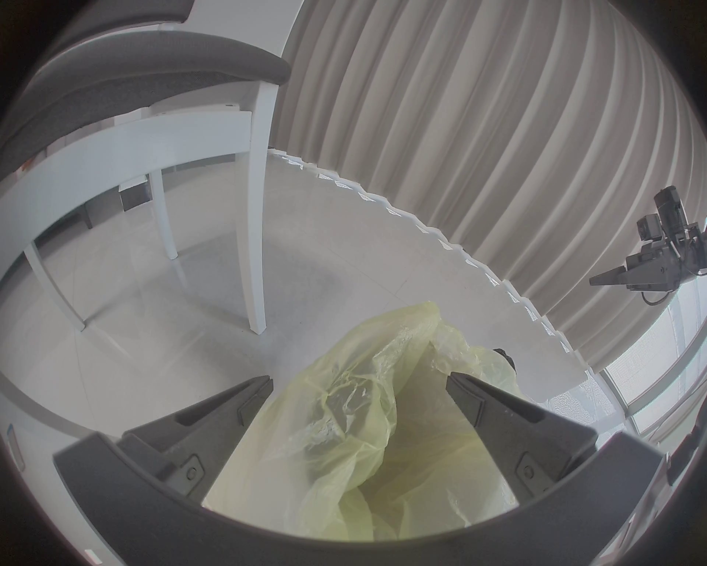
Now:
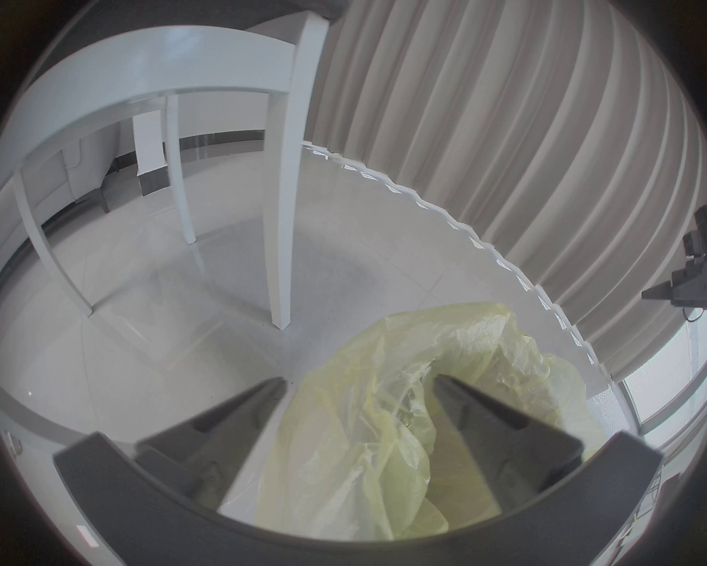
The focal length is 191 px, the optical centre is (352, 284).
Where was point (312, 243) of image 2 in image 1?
[285, 254]
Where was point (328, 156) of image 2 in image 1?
[303, 166]
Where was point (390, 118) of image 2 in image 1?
[361, 129]
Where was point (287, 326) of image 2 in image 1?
[264, 331]
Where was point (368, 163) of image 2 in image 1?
[341, 172]
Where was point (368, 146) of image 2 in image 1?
[341, 157]
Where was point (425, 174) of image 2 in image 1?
[395, 183]
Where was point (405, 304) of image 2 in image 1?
[371, 306]
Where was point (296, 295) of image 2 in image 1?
[271, 303]
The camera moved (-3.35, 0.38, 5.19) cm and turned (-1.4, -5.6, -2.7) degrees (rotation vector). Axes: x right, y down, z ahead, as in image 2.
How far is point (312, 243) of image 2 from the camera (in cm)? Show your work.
In image 1: (285, 254)
Lens distortion: small
Without the rotation = (285, 254) rotated by (1.4, 5.6, 2.7) degrees = (307, 247)
Disparity in x = 307 − 312 = -5 px, too small to triangulate
Estimated depth ≈ 55.6 cm
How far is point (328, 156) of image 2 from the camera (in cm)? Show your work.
In image 1: (303, 166)
Lens distortion: too large to triangulate
Estimated depth ≈ 135.3 cm
